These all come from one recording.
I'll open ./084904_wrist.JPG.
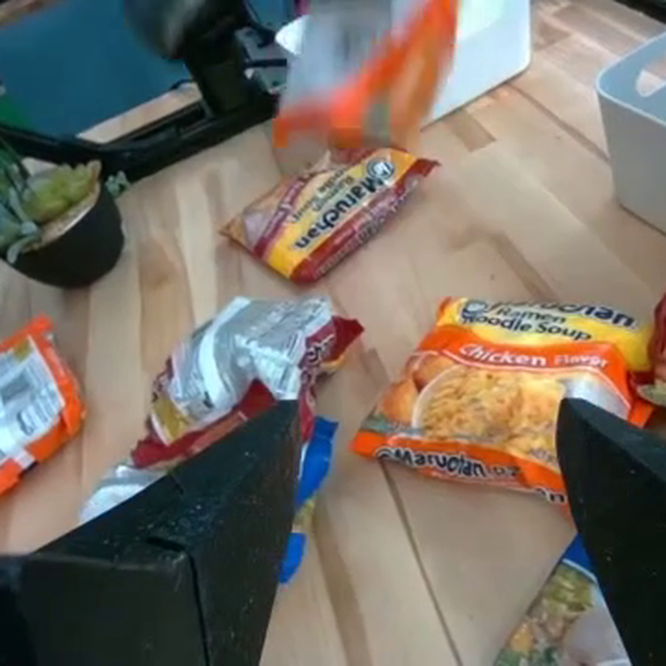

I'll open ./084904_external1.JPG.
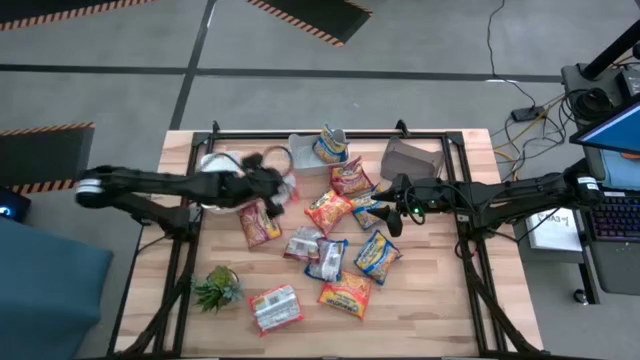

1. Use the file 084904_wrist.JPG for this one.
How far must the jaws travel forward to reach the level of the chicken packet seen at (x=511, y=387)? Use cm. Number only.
14.4
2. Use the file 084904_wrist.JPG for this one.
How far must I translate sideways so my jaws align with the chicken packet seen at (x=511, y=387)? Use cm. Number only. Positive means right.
4.4
